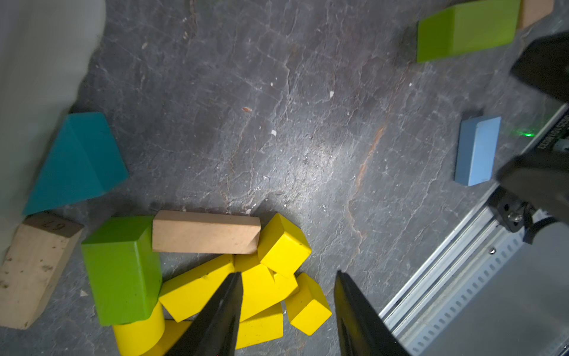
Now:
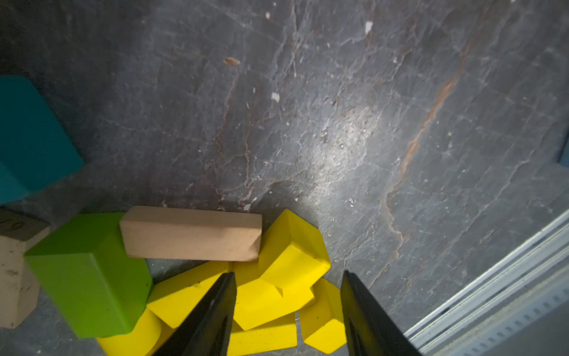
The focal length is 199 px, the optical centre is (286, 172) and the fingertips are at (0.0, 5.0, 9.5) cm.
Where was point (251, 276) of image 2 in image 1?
[251, 265]
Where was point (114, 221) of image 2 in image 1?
[148, 220]
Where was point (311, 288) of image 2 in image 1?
[295, 276]
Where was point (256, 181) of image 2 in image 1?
[257, 191]
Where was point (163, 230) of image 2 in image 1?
[185, 228]
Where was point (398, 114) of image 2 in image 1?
[352, 146]
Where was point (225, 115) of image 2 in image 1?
[239, 143]
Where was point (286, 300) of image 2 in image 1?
[276, 287]
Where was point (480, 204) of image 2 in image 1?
[411, 209]
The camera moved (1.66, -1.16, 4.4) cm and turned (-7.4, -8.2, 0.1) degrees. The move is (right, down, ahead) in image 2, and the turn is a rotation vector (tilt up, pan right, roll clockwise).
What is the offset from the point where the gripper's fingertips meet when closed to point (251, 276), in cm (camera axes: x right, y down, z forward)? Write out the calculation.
In image 1: (251, 265)
Lens distortion: small
Corrected for the turn = (251, 265) rotated by (7.4, 8.2, -0.1) degrees = (281, 234)
Shift in y = 234 − 276 = -42 px
Pixels from centre = 234 − 172 = 62 px
Depth = (focal length × move down − pixels from centre × move ahead) / shift = (199 × (-1.16) − 62 × 4.4) / (-42) = (-230.84 − 272.8) / (-42) = -503.64 / (-42) = 12.0 cm
Right of the camera ≈ -2.1 cm
Down from the camera ≈ 5.9 cm
Offset = (right, down, depth) − fingertips = (-2.1, 5.9, 12.0) − (0.0, 5.0, 9.5) = (-2.1, 0.9, 2.5) cm
Between the fingers? no
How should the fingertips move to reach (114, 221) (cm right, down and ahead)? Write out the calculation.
In image 1: (148, 220)
Lens distortion: small
Corrected for the turn = (148, 220) rotated by (7.4, 8.2, -0.1) degrees = (189, 191)
Shift in x = 189 − 114 = 75 px
Pixels from centre = 189 − 286 = -97 px
Depth = (focal length × move right − pixels from centre × move ahead) / shift = (199 × 1.66 − (-97) × 4.4) / 75 = (330.34 − (-426.8)) / 75 = 757.14 / 75 = 10.1 cm
Right of the camera ≈ -8.8 cm
Down from the camera ≈ 2.3 cm
Offset = (right, down, depth) − fingertips = (-8.8, 2.3, 10.1) − (0.0, 5.0, 9.5) = (-8.8, -2.7, 0.6) cm
Between the fingers? no
